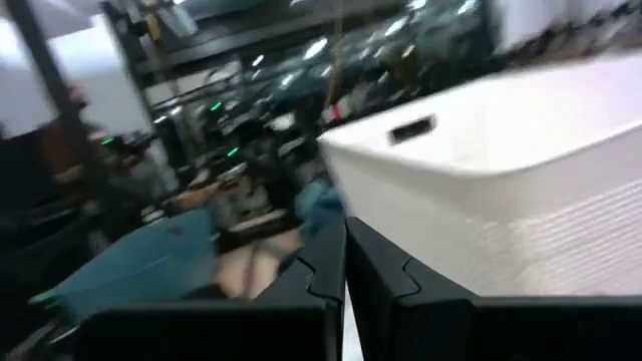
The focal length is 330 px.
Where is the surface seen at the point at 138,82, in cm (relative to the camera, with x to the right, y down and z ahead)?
(-197.7, -106.5, 352.4)

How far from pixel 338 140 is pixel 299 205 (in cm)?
27.4

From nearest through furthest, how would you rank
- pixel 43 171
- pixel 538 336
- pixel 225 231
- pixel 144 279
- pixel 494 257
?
pixel 538 336
pixel 494 257
pixel 144 279
pixel 225 231
pixel 43 171

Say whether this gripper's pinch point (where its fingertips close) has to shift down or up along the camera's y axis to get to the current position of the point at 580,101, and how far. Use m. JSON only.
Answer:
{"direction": "up", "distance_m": 0.111}

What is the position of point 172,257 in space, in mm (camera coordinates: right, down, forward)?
(-227, 118, 496)

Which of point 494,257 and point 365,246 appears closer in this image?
point 365,246

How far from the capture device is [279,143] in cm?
62.5

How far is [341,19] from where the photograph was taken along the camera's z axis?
423.1 cm

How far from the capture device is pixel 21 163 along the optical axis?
97.78 inches

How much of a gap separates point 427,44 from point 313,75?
1.626 meters

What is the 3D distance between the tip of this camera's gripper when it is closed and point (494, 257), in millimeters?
92

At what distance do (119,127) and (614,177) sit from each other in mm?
3857

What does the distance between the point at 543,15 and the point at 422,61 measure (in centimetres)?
143.4

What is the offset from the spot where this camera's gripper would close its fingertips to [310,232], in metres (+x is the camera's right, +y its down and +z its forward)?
(-0.026, 0.064, 0.408)

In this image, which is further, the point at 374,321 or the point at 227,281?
the point at 227,281

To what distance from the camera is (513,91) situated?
47.2 centimetres

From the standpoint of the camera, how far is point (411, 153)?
51.5cm

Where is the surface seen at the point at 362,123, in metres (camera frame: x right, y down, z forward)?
(0.064, -0.085, 0.489)

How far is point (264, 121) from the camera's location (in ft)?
2.047

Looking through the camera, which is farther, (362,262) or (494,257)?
(494,257)

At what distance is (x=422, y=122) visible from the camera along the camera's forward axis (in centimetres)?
50.7

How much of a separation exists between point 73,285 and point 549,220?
64.2cm

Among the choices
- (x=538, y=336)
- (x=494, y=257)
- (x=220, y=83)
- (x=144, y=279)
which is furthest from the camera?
(x=220, y=83)

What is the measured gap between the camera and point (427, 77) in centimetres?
454.3

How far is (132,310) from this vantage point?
3.4 cm

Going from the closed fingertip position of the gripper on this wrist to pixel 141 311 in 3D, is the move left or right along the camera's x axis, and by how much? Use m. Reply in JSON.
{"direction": "left", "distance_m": 0.029}

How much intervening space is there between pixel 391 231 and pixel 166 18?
4.176 metres
